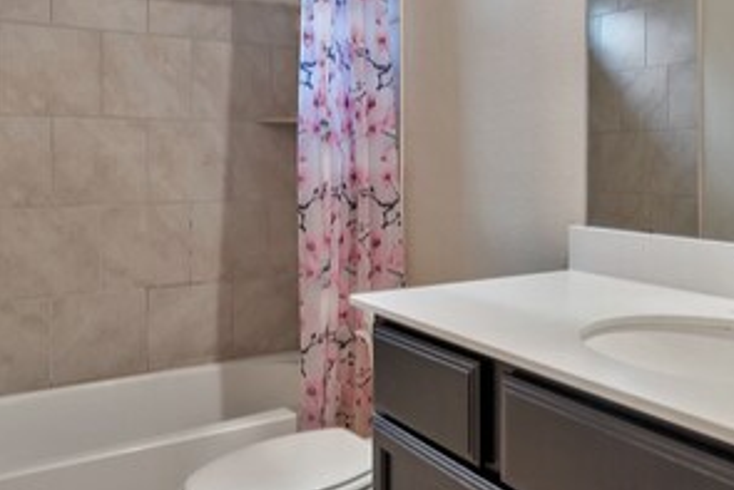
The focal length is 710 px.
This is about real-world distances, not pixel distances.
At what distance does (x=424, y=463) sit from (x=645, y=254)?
61cm

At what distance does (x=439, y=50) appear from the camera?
2076 millimetres

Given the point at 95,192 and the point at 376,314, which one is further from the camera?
the point at 95,192

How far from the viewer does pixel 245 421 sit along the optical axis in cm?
236

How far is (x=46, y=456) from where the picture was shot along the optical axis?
258cm

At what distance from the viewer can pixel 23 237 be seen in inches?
101

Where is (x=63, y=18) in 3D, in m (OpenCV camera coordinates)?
(-1.02, -0.79, 2.54)

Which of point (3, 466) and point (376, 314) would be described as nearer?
point (376, 314)

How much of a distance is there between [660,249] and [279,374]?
175cm

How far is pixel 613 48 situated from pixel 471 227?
694 millimetres

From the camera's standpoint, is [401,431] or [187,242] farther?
[187,242]

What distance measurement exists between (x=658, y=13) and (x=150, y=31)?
1.90 metres

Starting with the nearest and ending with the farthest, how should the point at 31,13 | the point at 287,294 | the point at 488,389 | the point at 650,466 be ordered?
the point at 650,466 < the point at 488,389 < the point at 31,13 < the point at 287,294

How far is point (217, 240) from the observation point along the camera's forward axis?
112 inches

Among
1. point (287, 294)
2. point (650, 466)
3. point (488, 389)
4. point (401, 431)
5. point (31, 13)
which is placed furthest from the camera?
point (287, 294)

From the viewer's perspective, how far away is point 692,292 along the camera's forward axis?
130cm

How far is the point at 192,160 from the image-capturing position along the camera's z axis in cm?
277

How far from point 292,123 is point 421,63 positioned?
81 centimetres

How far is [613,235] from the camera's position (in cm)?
148

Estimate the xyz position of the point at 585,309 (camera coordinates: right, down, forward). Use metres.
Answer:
(0.38, 0.11, 1.19)

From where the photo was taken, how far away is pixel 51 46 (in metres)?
2.54

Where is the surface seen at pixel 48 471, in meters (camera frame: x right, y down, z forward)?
(-0.80, 0.57, 2.07)

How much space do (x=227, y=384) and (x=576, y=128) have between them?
176 centimetres
